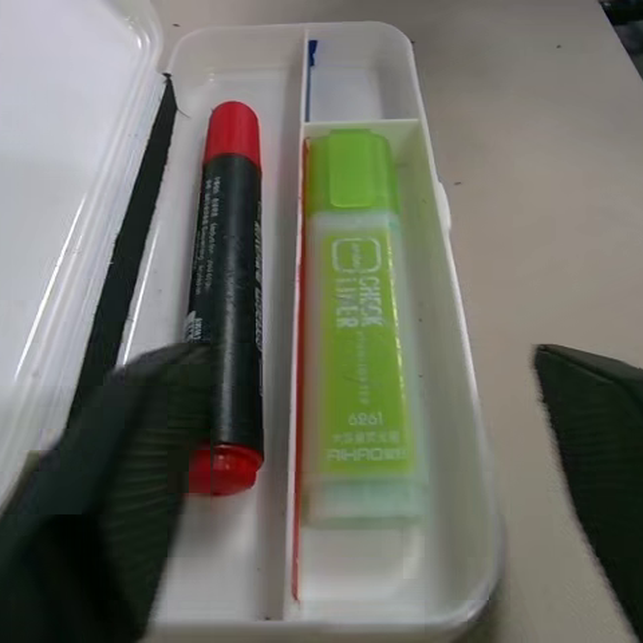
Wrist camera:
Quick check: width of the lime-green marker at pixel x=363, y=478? roughly 2.6 centimeters
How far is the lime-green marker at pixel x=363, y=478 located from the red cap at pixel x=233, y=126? Straight line: 11.5 centimeters.
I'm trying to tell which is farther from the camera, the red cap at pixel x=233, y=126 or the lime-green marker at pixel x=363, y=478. The red cap is the more distant one.
